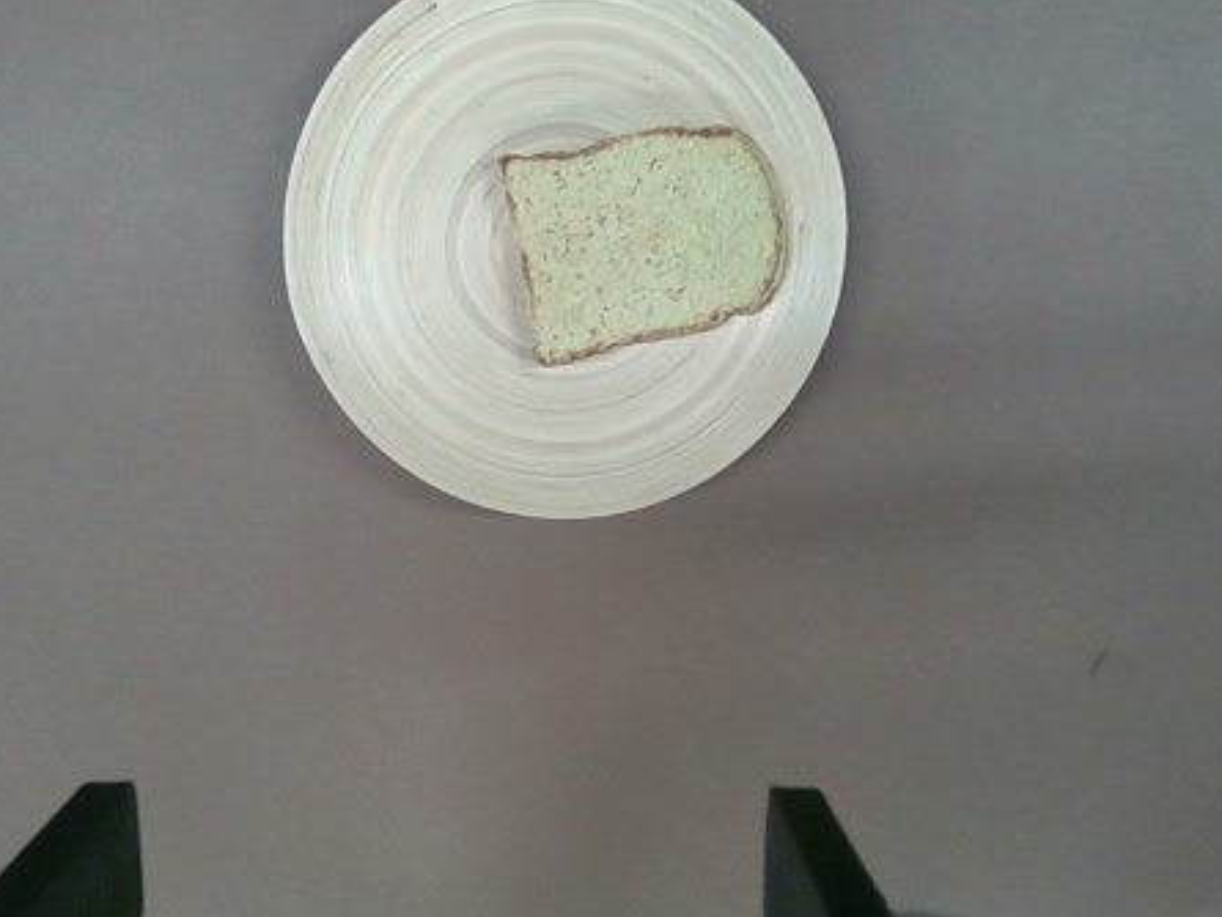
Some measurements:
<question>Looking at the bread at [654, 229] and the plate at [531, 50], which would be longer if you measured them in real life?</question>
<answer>plate</answer>
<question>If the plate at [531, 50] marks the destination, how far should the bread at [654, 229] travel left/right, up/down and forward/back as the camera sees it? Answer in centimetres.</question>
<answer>left 6.7; up 9.5; back 0.7</answer>
